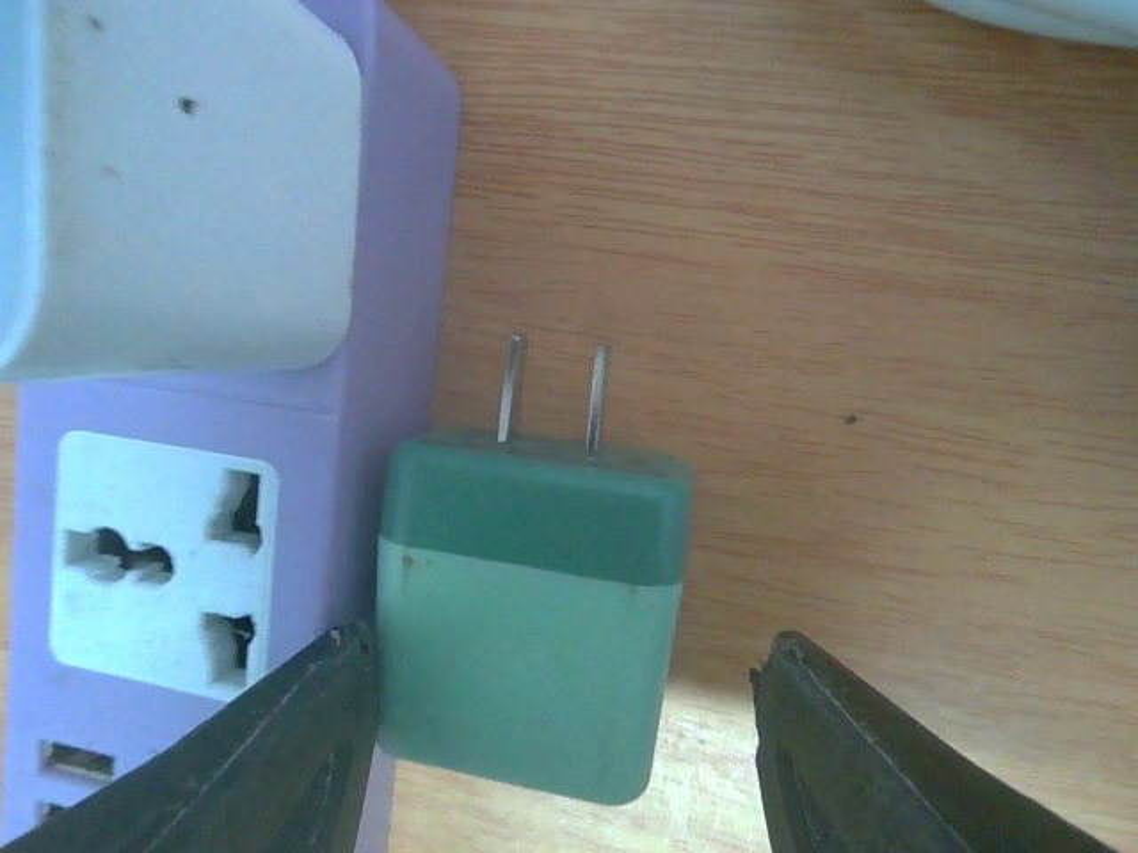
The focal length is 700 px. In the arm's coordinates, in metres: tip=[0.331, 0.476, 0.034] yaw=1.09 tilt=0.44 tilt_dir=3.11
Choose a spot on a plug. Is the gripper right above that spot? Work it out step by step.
Plug: at (530, 612)
Going straight down, the gripper lands at: (568, 668)
Gap right in the picture: about -0.004 m
Gap up in the picture: about 0.010 m
Picture right, in the arm's axes = (cos(yaw), sin(yaw)) = (cos(1.09), sin(1.09)) = (0.462, 0.887)
Picture up, in the arm's axes = (-sin(yaw), cos(yaw)) = (-0.887, 0.462)
Move = gap right * picture right + gap up * picture up = -0.004 * (0.462, 0.887) + 0.010 * (-0.887, 0.462) = (-0.011, 0.001) m
Goal = tip + move = (0.331, 0.476) + (-0.011, 0.001) = (0.320, 0.477) m
Distance to move = sqrt((-0.011)^2 + 0.001^2) = 0.011 m
Lined up (within 0.02 m)? 0.011 < 0.02, so yes
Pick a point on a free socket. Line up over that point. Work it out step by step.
Free socket: at (164, 567)
Going straight down, the gripper lands at: (568, 668)
Gap right in the picture: about -0.056 m
Gap up in the picture: about 0.014 m
Picture right, in the arm's axes = (cos(yaw), sin(yaw)) = (cos(1.09), sin(1.09)) = (0.462, 0.887)
Picture up, in the arm's axes = (-sin(yaw), cos(yaw)) = (-0.887, 0.462)
Move = gap right * picture right + gap up * picture up = -0.056 * (0.462, 0.887) + 0.014 * (-0.887, 0.462) = (-0.038, -0.043) m
Goal = tip + move = (0.331, 0.476) + (-0.038, -0.043) = (0.293, 0.433) m
Distance to move = sqrt((-0.038)^2 + (-0.043)^2) = 0.057 m
Already lined up (within 0.02 m)? 0.057 >= 0.02, so no
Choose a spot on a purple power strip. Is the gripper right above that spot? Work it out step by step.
Purple power strip: at (406, 231)
Going straight down, the gripper lands at: (568, 668)
Gap right in the picture: about -0.025 m
Gap up in the picture: about 0.060 m
Picture right, in the arm's axes = (cos(yaw), sin(yaw)) = (cos(1.09), sin(1.09)) = (0.462, 0.887)
Picture up, in the arm's axes = (-sin(yaw), cos(yaw)) = (-0.887, 0.462)
Move = gap right * picture right + gap up * picture up = -0.025 * (0.462, 0.887) + 0.060 * (-0.887, 0.462) = (-0.065, 0.006) m
Goal = tip + move = (0.331, 0.476) + (-0.065, 0.006) = (0.266, 0.482) m
Distance to move = sqrt((-0.065)^2 + 0.006^2) = 0.065 m
Lined up (within 0.02 m)? 0.065 >= 0.02, so no
